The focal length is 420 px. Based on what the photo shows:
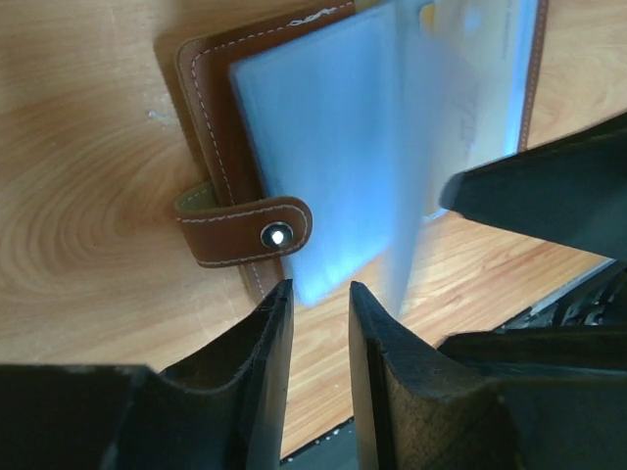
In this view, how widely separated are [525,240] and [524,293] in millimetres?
63

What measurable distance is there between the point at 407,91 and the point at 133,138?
93 millimetres

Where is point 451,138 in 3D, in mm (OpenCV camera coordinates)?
(58, -41, 178)

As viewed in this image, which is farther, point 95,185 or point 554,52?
point 554,52

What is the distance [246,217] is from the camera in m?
0.123

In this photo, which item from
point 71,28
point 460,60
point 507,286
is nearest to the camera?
point 71,28

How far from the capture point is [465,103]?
17.3 centimetres

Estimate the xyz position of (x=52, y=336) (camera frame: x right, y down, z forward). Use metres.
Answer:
(-0.079, 0.031, 0.129)

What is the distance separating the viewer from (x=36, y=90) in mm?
99

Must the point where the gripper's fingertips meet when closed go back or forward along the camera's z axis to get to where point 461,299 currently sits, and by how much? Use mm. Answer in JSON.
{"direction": "forward", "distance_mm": 120}

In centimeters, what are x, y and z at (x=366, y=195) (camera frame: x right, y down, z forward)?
(2.0, -1.5, 16.2)

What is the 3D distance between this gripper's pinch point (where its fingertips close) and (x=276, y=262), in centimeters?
2.0

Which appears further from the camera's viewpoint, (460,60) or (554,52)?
(554,52)

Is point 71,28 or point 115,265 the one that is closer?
point 71,28

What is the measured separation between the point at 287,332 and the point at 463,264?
159 millimetres

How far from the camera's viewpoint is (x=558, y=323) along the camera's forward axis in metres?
0.381

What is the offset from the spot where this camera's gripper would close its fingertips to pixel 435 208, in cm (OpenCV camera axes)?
(5.4, -3.1, 4.5)

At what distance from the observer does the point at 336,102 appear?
0.135 meters

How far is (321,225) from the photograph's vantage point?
0.155m

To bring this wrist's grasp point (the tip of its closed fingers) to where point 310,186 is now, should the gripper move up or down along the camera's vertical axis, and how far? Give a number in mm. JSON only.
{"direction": "up", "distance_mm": 35}

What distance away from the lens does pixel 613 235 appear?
12.4 cm

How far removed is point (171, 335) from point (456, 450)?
0.130 meters

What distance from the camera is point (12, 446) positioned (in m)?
0.030

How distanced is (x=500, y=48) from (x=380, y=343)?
0.140 m

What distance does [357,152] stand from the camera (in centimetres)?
14.9

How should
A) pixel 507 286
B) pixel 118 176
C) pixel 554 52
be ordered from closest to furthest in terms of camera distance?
pixel 118 176 → pixel 554 52 → pixel 507 286
